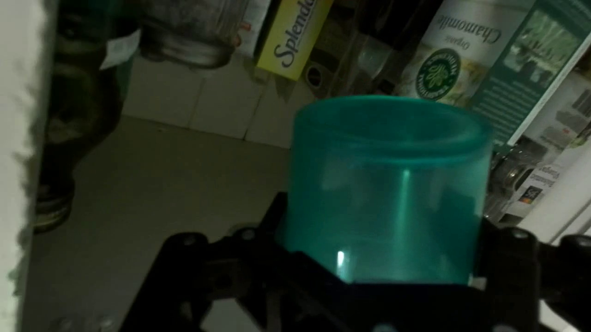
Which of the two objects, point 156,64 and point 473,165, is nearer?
point 473,165

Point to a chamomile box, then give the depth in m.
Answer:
(455, 55), 0.241 m

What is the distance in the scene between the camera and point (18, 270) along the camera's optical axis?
0.095 m

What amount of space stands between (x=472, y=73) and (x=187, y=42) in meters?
0.182

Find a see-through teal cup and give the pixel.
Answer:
(388, 198)

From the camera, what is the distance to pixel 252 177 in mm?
426

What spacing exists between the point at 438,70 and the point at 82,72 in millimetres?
226

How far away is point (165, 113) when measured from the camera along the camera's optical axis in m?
0.417

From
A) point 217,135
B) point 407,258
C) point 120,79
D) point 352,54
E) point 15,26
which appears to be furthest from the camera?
point 217,135

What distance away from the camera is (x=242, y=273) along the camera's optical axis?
116mm

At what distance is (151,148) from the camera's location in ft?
1.228

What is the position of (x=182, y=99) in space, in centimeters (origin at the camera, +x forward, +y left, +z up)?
(41.6, 14.2, 8.4)

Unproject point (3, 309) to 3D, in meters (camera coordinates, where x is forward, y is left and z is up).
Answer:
(0.100, 0.087, -0.042)

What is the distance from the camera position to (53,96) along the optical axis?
0.438ft

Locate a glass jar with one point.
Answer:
(189, 42)

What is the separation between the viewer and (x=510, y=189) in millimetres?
295

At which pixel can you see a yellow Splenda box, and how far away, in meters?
[291, 42], 0.326 meters

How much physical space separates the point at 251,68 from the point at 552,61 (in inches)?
9.82

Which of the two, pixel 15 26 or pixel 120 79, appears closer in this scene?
pixel 15 26

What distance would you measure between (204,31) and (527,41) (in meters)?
0.195

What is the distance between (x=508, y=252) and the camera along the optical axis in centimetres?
10.1
